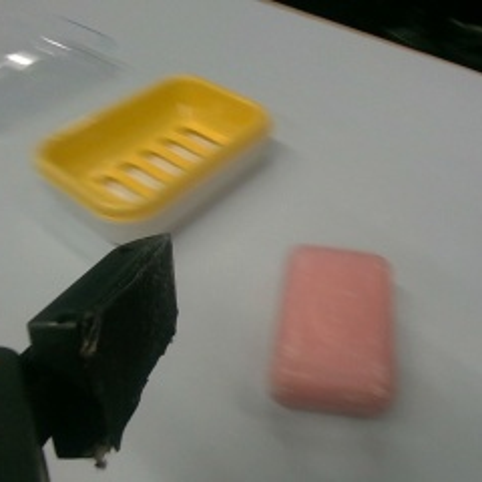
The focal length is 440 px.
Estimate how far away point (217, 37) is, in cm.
44.1
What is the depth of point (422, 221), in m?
0.276
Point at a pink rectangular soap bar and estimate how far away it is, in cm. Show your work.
Position in the image: (334, 328)
Edge pixels: (328, 413), (351, 252)
Apparent size = sqrt((351 - 328)**2 + (413 - 252)**2) = 163 px
Real size ~ 7.5 cm
Distance = focal length * real size / apparent size = 440 * 7.5 / 163 = 20.2 cm
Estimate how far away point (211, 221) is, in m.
0.267
